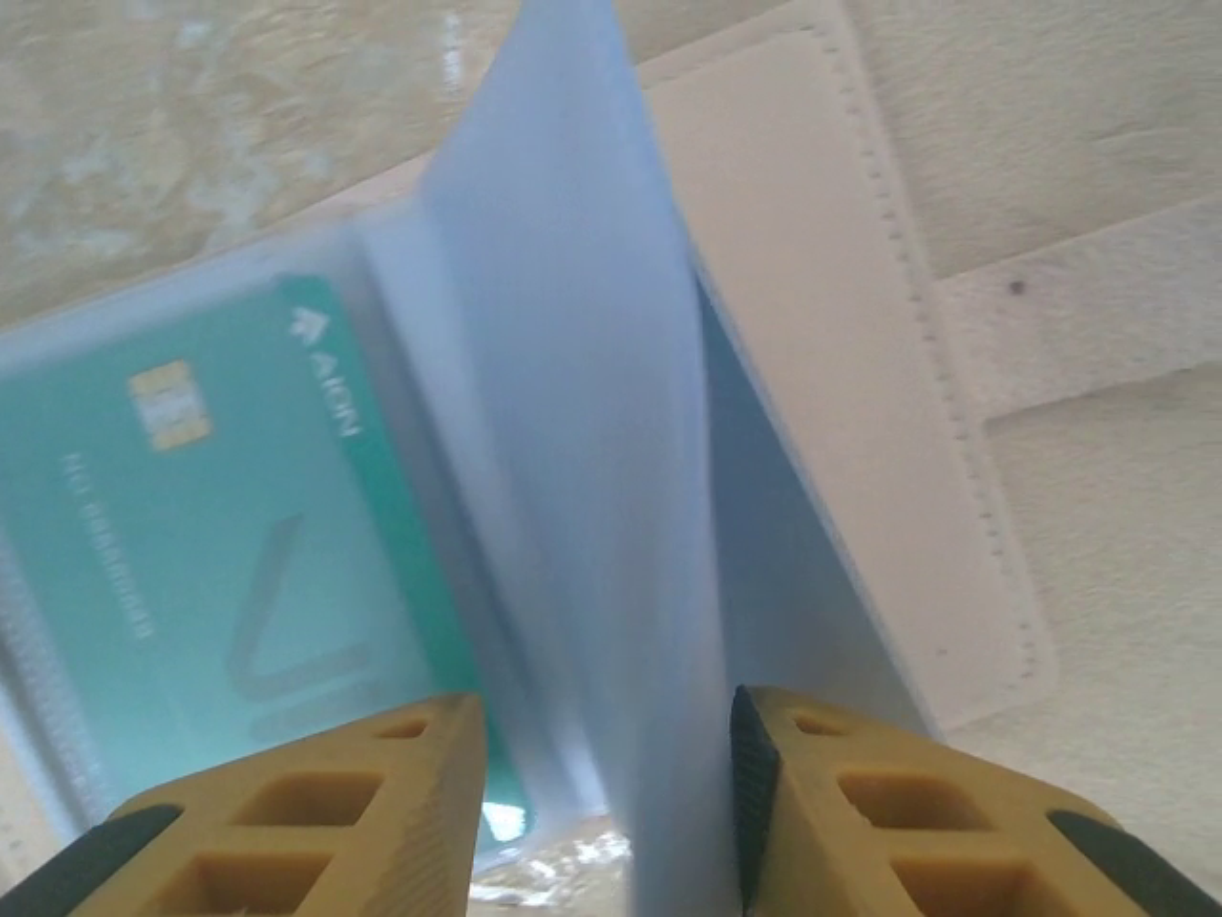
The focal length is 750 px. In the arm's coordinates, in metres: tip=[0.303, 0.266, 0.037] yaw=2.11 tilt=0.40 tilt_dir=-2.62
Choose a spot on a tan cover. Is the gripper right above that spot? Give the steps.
Tan cover: pixel (821, 325)
Going straight down, the gripper lands at: (612, 690)
Error right in the image ≈ 0.031 m
Error up in the image ≈ 0.052 m
Image right, in the arm's axes = (cos(yaw), sin(yaw)) = (cos(2.11), sin(2.11)) = (-0.513, 0.858)
Image up, in the arm's axes = (-sin(yaw), cos(yaw)) = (-0.858, -0.513)
Move = error right * image right + error up * image up = 0.031 * (-0.513, 0.858) + 0.052 * (-0.858, -0.513) = (-0.061, 0.000) m
Target = tip + move = (0.303, 0.266) + (-0.061, 0.000) = (0.242, 0.266) m
Length of the move = sqrt((-0.061)^2 + 0.000^2) = 0.061 m
Lined up (within 0.02 m)? 0.061 >= 0.02, so no
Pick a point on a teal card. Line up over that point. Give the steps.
Teal card: pixel (193, 554)
Going straight down, the gripper lands at: (612, 690)
Error right in the image ≈ -0.059 m
Error up in the image ≈ 0.020 m
Image right, in the arm's axes = (cos(yaw), sin(yaw)) = (cos(2.11), sin(2.11)) = (-0.513, 0.858)
Image up, in the arm's axes = (-sin(yaw), cos(yaw)) = (-0.858, -0.513)
Move = error right * image right + error up * image up = -0.059 * (-0.513, 0.858) + 0.020 * (-0.858, -0.513) = (0.013, -0.061) m
Target = tip + move = (0.303, 0.266) + (0.013, -0.061) = (0.316, 0.205) m
Length of the move = sqrt(0.013^2 + (-0.061)^2) = 0.062 m
Lined up already (within 0.02 m)? 0.062 >= 0.02, so no
